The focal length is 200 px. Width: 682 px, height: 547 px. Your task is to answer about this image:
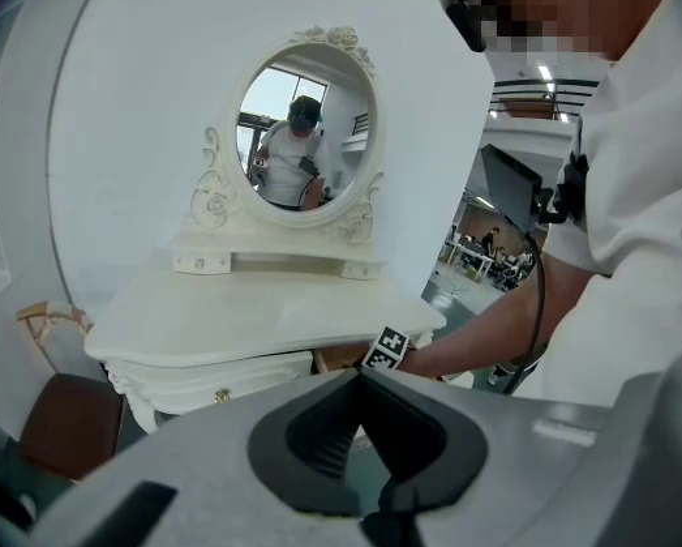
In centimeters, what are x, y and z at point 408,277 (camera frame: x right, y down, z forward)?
(41.1, 2.3, 114.9)

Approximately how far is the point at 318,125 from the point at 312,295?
59.9 cm

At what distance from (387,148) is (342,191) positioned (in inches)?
10.44

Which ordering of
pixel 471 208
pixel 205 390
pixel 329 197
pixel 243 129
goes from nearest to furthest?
pixel 205 390 → pixel 243 129 → pixel 329 197 → pixel 471 208

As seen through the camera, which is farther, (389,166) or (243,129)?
(389,166)

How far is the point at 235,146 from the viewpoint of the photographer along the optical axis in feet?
1.688

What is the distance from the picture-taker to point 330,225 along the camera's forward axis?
0.758 metres

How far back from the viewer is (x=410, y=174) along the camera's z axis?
81.2cm

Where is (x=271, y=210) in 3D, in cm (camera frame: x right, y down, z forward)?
(-24.1, -21.8, 65.1)

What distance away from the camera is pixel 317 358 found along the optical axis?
1.508ft

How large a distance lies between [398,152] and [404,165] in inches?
2.70

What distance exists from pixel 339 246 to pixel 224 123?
594 millimetres

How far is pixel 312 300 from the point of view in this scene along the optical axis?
1.903ft

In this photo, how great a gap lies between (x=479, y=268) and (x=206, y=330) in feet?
18.861

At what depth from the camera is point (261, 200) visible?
621 mm

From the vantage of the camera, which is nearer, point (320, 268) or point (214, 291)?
point (214, 291)

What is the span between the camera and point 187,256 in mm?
498

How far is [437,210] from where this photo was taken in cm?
100.3

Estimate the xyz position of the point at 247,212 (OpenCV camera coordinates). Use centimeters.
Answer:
(-32.0, -20.9, 62.3)

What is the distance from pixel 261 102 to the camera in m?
0.498

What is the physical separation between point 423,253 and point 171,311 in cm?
116.8

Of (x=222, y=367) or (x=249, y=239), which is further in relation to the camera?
(x=249, y=239)

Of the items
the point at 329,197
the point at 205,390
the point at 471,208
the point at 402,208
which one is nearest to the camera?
the point at 205,390
